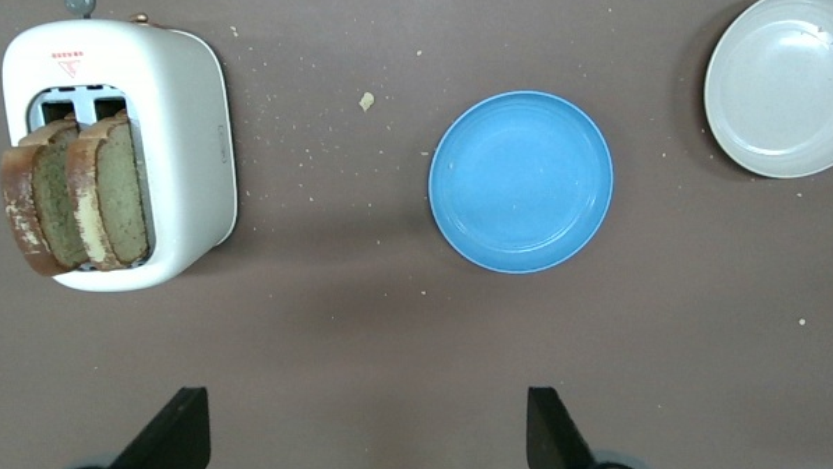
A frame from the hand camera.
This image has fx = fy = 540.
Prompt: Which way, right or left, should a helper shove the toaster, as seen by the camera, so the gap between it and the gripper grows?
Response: left

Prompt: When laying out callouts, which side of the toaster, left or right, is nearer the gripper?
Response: right

